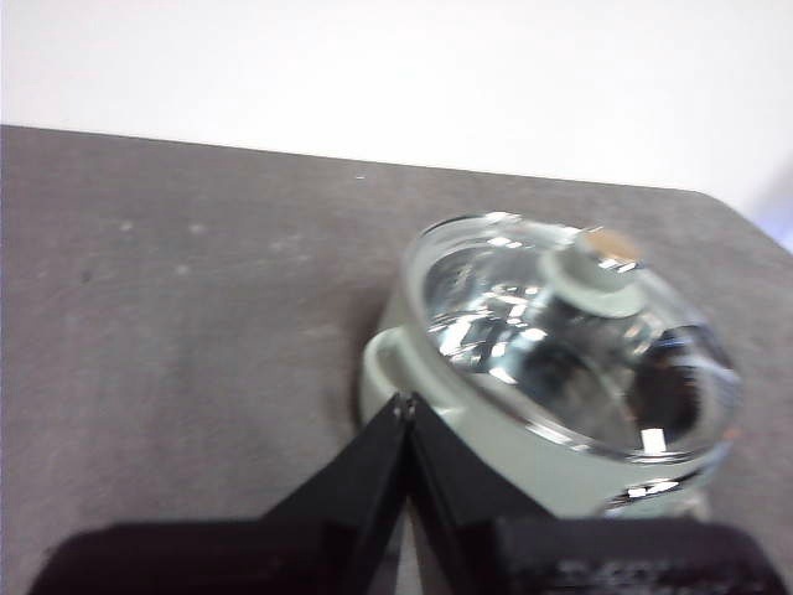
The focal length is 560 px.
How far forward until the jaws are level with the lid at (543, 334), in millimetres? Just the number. 337
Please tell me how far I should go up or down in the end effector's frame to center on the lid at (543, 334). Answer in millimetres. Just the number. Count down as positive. 131
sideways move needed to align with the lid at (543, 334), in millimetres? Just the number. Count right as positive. 121
